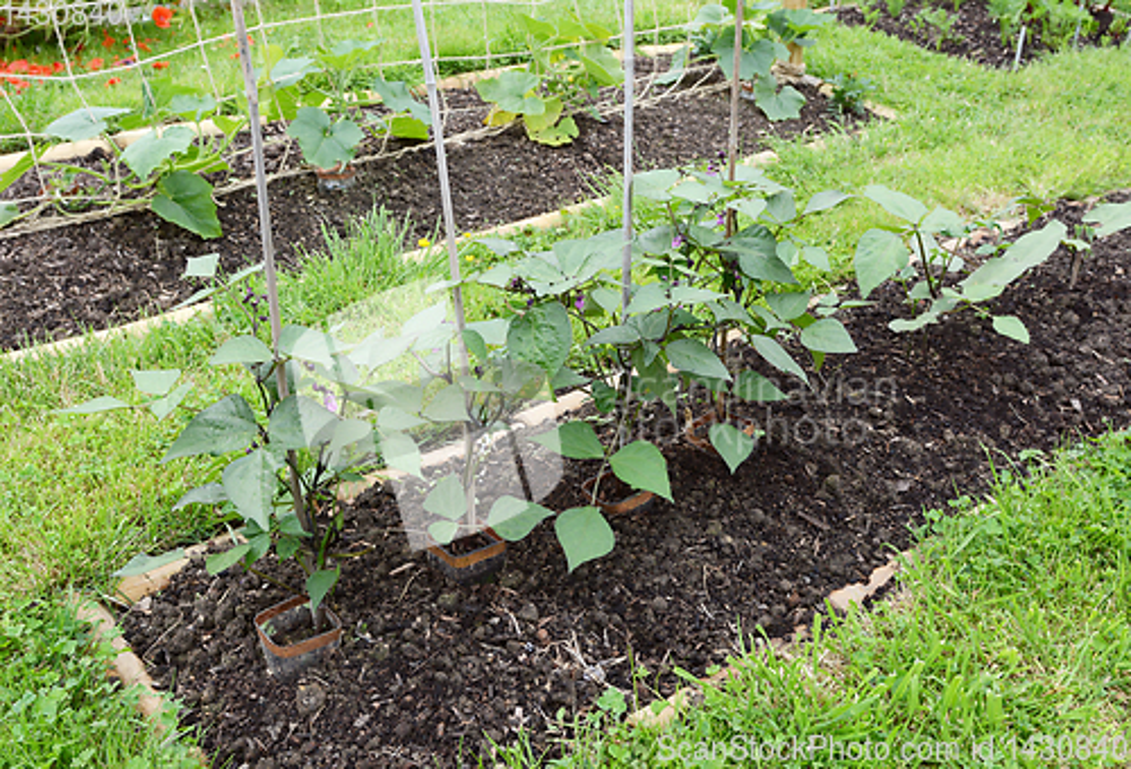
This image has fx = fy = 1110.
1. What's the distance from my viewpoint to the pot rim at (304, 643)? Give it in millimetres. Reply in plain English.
The distance between the lens and the pot rim at (304, 643) is 1376 mm.
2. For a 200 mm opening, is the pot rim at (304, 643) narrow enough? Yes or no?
Yes
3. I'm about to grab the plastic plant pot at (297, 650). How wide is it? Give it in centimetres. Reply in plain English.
A grasp on the plastic plant pot at (297, 650) requires a jaw opening of about 10 cm.
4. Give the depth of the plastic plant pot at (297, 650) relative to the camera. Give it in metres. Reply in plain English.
The plastic plant pot at (297, 650) lies at roughly 1.37 m from the camera.
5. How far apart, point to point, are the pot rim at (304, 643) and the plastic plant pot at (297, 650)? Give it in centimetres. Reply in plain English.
A string stretched from the pot rim at (304, 643) to the plastic plant pot at (297, 650) would measure 1 cm.
